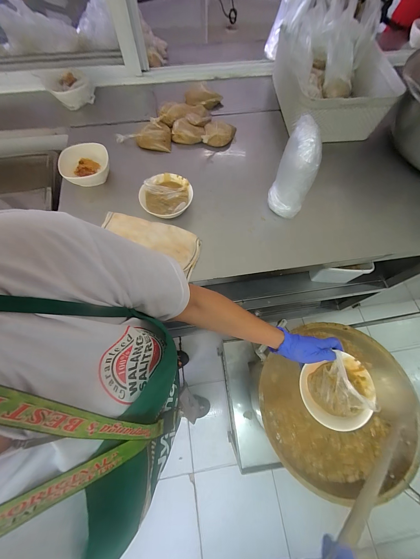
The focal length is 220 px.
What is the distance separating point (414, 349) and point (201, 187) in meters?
1.653

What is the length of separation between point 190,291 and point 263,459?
2.513ft

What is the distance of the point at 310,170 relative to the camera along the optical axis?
45.1 centimetres

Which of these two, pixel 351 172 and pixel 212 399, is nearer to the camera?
pixel 351 172

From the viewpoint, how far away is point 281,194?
21.92 inches

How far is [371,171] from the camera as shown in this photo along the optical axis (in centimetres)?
73.2

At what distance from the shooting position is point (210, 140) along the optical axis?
0.708 m

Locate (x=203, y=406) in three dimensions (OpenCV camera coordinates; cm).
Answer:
(-3.3, 68.2, 118.7)

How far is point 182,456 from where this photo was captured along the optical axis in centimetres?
113.5

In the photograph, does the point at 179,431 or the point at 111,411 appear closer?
the point at 111,411

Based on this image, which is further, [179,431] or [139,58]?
[179,431]

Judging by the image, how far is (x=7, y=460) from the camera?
14.2 cm

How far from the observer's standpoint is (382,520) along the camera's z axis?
111.4 cm

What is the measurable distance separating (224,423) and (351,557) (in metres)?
1.126

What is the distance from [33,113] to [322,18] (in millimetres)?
1013

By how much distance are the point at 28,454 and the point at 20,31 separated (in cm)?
123.6

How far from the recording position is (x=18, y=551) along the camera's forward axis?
0.484ft

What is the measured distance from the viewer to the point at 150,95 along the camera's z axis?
0.863 meters

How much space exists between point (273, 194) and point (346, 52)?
62.7cm

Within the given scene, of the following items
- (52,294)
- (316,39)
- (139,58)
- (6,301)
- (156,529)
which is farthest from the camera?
(156,529)

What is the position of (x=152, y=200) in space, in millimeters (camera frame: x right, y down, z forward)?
(-157, -216, 607)

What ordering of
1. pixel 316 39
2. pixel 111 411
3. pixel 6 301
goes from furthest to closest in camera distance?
1. pixel 316 39
2. pixel 111 411
3. pixel 6 301

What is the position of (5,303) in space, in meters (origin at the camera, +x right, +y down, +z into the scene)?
(-0.139, 0.016, 0.150)
